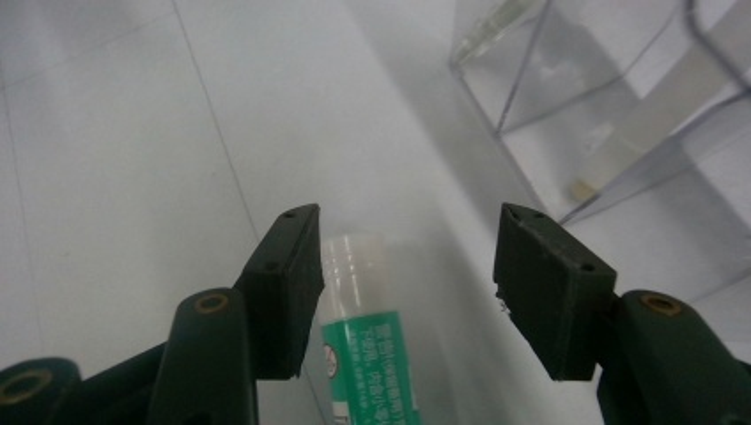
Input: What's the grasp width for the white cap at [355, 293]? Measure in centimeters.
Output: 1.8cm
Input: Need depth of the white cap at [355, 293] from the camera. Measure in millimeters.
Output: 114mm
